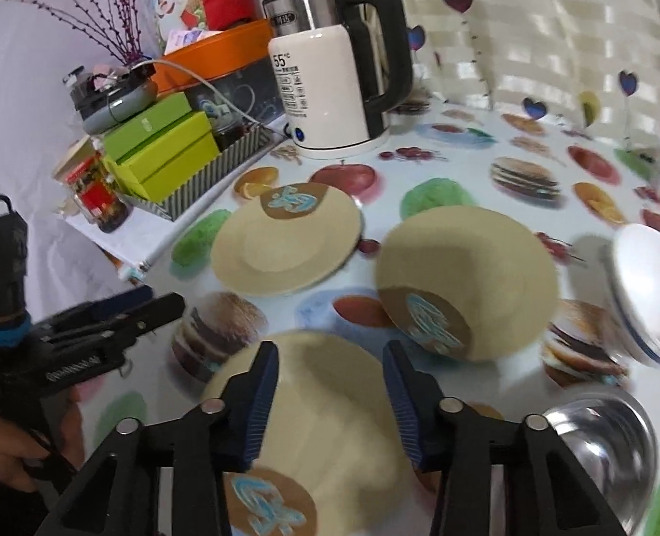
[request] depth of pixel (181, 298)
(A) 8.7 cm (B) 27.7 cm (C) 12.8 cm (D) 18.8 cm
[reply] (D) 18.8 cm
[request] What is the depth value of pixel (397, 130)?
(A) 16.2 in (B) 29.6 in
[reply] (A) 16.2 in
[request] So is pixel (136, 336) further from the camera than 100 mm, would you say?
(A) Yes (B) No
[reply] (A) Yes
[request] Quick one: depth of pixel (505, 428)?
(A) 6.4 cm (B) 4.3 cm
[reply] (A) 6.4 cm
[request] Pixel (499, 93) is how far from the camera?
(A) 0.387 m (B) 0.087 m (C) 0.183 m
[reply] (A) 0.387 m
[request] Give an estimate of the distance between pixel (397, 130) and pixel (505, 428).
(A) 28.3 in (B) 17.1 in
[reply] (B) 17.1 in
